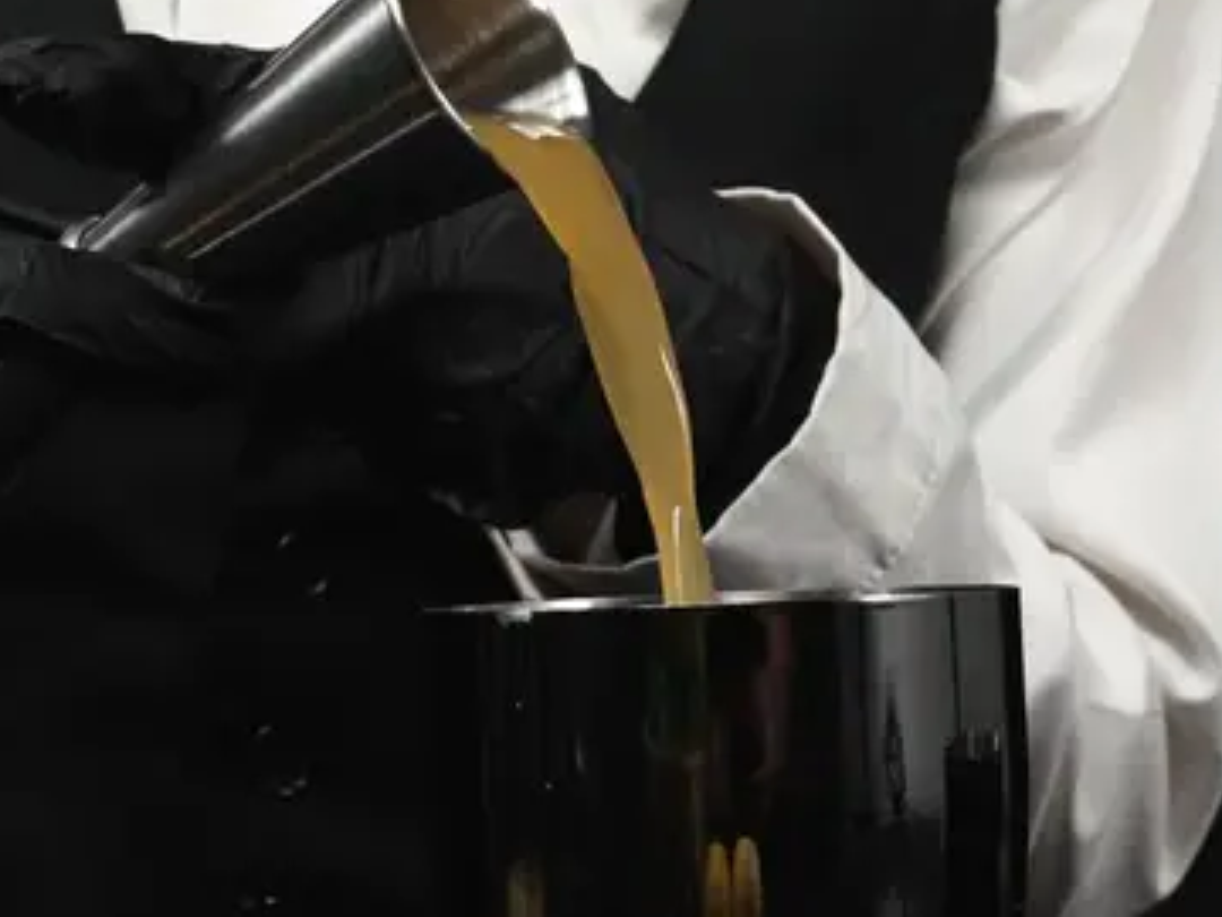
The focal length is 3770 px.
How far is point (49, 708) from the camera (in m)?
0.78
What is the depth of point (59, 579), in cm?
77.9
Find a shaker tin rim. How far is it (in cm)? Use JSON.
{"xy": [734, 599], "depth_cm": 53.8}
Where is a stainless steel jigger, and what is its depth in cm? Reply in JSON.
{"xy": [266, 181], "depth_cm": 61.2}
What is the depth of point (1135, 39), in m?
0.82
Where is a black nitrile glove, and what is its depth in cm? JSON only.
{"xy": [375, 310], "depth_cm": 66.8}
